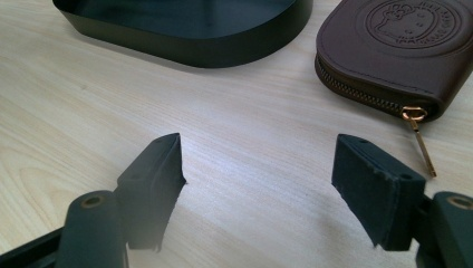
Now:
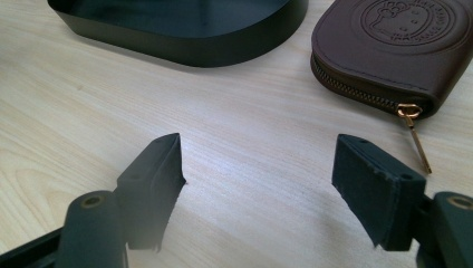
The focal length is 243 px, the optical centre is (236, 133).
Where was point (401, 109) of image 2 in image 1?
[405, 112]
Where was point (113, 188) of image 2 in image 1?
[113, 188]
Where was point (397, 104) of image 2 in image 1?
[402, 107]
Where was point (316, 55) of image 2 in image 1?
[320, 57]
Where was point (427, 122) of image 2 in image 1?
[432, 125]
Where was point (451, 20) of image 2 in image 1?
[457, 23]
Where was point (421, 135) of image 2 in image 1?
[425, 138]
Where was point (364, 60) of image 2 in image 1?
[369, 63]
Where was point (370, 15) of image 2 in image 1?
[375, 17]
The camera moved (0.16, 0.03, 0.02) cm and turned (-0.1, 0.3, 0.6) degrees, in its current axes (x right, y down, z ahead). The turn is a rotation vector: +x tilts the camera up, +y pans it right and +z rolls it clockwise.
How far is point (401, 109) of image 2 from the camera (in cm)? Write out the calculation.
Match in image 1: (405, 112)
Lens distortion: small
Without the rotation = (405, 112) rotated by (0.1, -0.3, -0.6) degrees = (403, 110)
Shift in x = 403 − 401 = 2 px, too small to triangulate
Depth ≈ 13.1 cm
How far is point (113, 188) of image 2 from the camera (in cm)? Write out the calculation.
Match in image 1: (113, 188)
Lens distortion: small
Without the rotation = (113, 188) rotated by (0.1, -0.3, -0.6) degrees = (112, 189)
Shift in x = 112 − 113 = -1 px, too small to triangulate
Depth ≈ 15.6 cm
